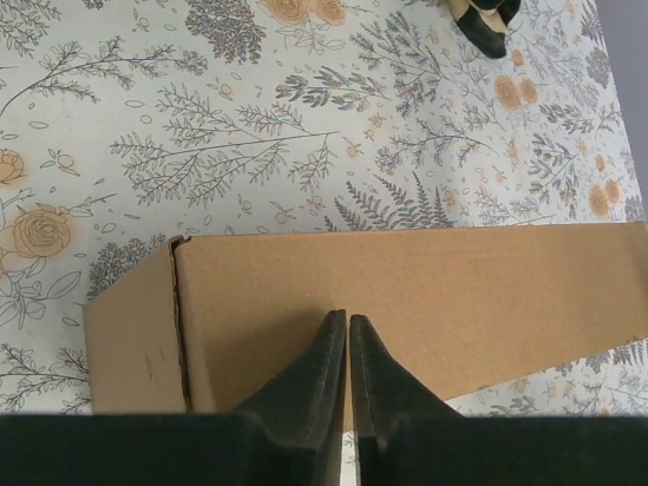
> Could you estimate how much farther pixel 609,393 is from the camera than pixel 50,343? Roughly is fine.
25 cm
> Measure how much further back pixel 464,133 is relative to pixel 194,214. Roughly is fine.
15 cm
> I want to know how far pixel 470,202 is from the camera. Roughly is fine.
47 cm
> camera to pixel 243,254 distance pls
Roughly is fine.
14 cm
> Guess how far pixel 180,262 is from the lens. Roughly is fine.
14 cm
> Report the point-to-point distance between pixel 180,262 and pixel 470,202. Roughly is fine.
38 cm
